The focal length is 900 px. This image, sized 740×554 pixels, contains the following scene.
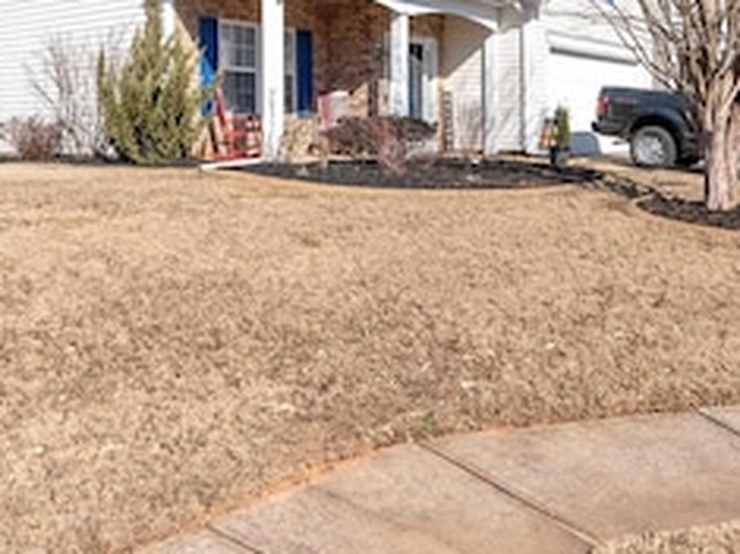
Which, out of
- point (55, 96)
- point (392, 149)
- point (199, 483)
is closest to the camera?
point (199, 483)

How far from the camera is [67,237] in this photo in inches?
272

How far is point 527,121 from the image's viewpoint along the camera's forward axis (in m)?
17.5

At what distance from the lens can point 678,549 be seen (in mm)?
2939

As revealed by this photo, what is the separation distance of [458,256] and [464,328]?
171cm

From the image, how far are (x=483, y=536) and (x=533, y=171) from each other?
33.6 feet

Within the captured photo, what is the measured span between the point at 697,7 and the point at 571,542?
6.81 m

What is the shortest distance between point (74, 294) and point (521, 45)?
535 inches

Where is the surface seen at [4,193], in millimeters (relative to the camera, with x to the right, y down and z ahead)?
(-3822, -902, 9276)

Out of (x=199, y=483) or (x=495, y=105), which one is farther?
(x=495, y=105)

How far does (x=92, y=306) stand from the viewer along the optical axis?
523 centimetres

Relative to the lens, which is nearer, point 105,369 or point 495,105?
point 105,369

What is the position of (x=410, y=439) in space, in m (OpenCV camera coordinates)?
(0.17, 0.64, 3.84)

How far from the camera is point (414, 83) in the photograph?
17.5 meters

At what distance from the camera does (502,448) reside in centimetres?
378

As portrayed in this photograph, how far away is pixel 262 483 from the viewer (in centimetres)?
335

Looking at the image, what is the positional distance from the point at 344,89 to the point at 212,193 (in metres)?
7.41

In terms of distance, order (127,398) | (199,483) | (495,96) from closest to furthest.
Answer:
1. (199,483)
2. (127,398)
3. (495,96)

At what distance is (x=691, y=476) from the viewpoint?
3.56m

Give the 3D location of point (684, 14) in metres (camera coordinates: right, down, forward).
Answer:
(3.05, -2.56, 8.43)

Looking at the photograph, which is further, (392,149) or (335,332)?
(392,149)

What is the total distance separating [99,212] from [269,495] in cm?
537

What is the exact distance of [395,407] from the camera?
411 cm
